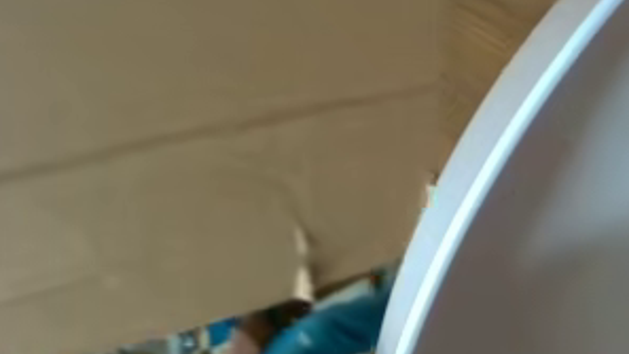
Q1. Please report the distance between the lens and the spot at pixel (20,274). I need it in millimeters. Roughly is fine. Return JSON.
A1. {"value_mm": 406}

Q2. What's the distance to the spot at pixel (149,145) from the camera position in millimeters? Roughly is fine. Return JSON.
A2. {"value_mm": 396}

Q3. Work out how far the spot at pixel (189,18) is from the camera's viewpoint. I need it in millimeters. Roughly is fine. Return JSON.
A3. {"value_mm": 368}

